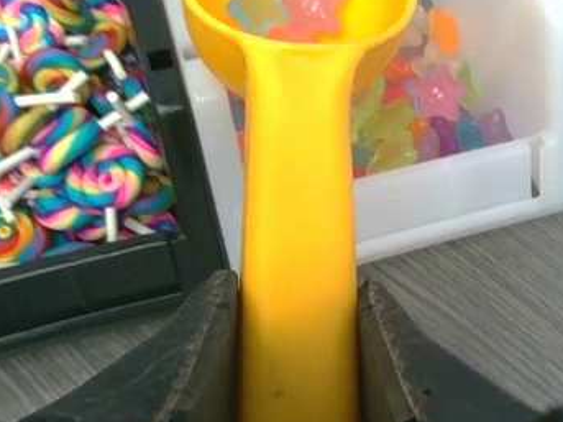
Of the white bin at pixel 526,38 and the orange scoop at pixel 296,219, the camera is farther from the white bin.
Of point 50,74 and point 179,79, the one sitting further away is point 50,74.
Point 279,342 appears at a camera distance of 4.9 inches.
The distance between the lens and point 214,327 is 4.4 inches.
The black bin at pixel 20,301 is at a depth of 8.4 inches.
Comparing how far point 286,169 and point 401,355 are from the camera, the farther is point 286,169.
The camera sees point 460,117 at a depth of 10.0 inches.
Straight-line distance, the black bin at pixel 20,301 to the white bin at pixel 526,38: 6.8 inches.
